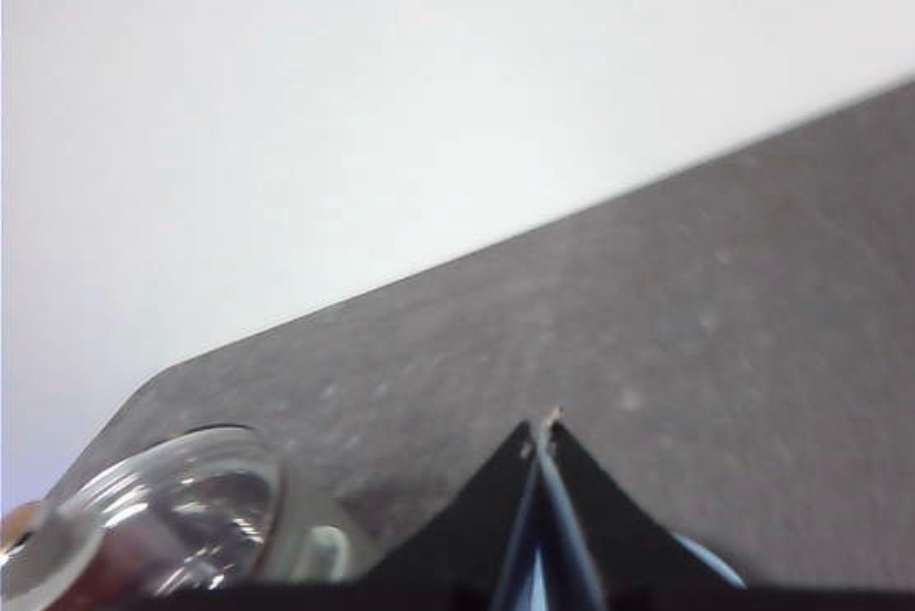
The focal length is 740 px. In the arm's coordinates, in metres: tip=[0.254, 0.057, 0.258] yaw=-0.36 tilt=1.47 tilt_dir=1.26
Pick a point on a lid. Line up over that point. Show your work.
Lid: at (190, 504)
Where the gripper would land: below the image
Offset right in the image ≈ -0.316 m
Offset up in the image ≈ 0.265 m
Image right, in the arm's axes = (cos(yaw), sin(yaw)) = (cos(-0.36), sin(-0.36)) = (0.936, -0.352)
Image up, in the arm's axes = (-sin(yaw), cos(yaw)) = (0.352, 0.936)
Move = offset right · image right + offset up · image up = -0.316 · (0.936, -0.352) + 0.265 · (0.352, 0.936) = (-0.202, 0.359) m
New position = tip + move = (0.254, 0.057) + (-0.202, 0.359) = (0.052, 0.416) m
Distance to move = √((-0.202)² + 0.359²) = 0.412 m
Lined up to begin with (within 0.02 m)? 0.412 ≥ 0.02, so no
